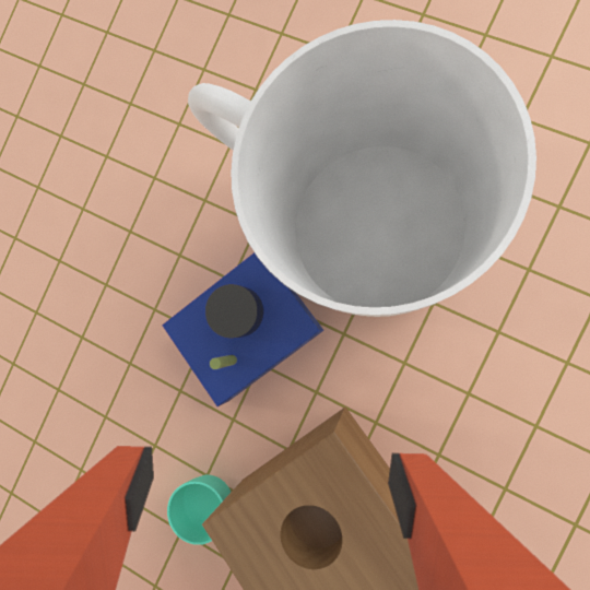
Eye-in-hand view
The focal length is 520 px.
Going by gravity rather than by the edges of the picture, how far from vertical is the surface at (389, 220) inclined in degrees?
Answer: 90
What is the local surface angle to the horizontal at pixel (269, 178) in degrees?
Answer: 90
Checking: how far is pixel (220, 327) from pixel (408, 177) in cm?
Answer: 12
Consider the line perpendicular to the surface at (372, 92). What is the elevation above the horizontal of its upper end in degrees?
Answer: 1
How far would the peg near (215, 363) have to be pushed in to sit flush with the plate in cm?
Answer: 3
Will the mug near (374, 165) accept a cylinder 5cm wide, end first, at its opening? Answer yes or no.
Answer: yes
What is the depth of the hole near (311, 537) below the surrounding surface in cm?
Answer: 2
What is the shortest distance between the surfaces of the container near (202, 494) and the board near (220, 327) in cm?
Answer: 4
